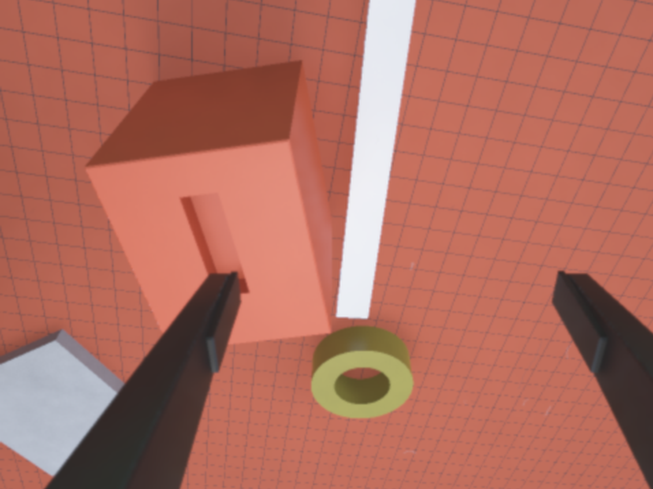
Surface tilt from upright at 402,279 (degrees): 90
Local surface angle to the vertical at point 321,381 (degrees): 89
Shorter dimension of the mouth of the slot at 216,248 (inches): 0.5
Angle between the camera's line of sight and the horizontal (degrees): 54
